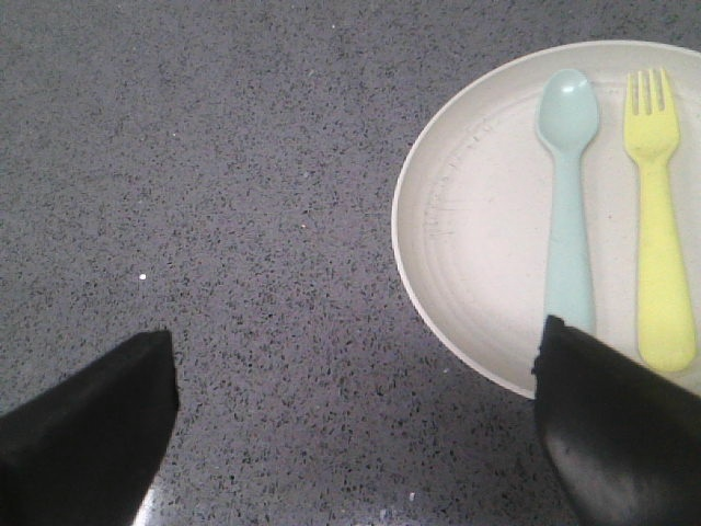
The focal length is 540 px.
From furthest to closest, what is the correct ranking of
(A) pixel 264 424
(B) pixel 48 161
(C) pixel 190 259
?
(B) pixel 48 161 → (C) pixel 190 259 → (A) pixel 264 424

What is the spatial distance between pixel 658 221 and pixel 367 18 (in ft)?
0.812

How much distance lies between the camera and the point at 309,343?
0.301 m

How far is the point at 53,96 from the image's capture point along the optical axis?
0.474 metres

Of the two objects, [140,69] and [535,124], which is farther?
[140,69]

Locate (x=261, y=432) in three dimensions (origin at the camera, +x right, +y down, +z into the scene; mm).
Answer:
(-48, 103, 288)

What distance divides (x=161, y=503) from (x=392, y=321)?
15.6 centimetres

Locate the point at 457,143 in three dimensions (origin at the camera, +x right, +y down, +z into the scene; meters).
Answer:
(0.062, -0.056, 0.315)

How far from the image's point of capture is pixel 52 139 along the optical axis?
1.471 ft

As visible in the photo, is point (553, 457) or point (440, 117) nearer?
point (553, 457)

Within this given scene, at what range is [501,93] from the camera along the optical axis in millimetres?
312

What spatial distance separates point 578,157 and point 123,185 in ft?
1.020

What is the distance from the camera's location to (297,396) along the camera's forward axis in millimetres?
290

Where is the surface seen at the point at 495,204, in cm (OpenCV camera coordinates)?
(8.1, -1.9, 30.1)

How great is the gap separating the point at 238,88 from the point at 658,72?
0.912ft

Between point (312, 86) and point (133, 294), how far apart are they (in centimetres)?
18.9

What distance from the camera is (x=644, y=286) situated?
9.86 inches

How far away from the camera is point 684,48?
0.279 meters

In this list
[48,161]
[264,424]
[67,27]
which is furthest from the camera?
[67,27]

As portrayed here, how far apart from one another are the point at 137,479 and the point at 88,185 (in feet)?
1.213

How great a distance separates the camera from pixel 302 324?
0.307 meters

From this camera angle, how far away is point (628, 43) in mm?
291
